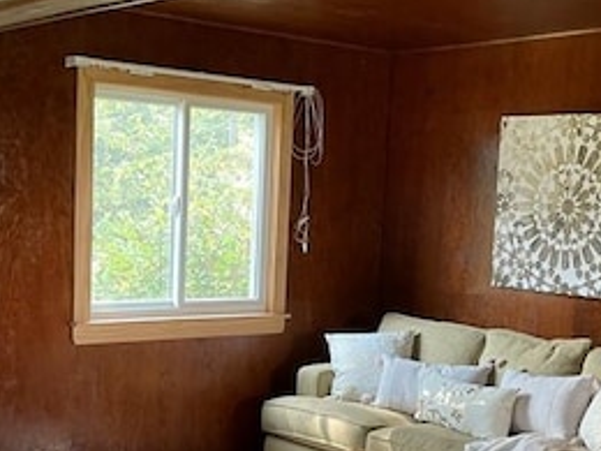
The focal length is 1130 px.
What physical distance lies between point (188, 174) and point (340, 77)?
1169mm

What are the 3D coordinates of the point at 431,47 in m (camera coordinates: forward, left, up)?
(6.46, -0.73, 0.99)

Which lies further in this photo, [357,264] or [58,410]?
[357,264]

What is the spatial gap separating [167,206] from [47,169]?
2.42 feet

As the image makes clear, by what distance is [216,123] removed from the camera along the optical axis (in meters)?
6.02

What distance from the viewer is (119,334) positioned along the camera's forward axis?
5602mm

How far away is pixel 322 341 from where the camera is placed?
21.3 feet

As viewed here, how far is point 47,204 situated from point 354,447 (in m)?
1.85

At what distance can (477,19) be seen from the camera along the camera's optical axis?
5.48 meters

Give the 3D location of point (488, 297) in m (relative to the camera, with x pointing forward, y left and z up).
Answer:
(6.15, -1.02, -0.39)

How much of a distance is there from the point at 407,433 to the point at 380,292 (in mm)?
1729

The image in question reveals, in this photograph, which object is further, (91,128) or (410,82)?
(410,82)

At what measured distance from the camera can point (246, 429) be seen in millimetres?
6170

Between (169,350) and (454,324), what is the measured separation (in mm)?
1513

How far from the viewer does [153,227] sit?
19.0 ft

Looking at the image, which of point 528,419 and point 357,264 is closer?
point 528,419

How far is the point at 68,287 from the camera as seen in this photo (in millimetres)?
5424

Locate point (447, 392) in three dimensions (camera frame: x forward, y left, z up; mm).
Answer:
(5302, -691, -784)

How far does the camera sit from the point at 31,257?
5.29 meters

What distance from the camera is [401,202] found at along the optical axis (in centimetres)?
671

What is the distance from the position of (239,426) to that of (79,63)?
212 centimetres
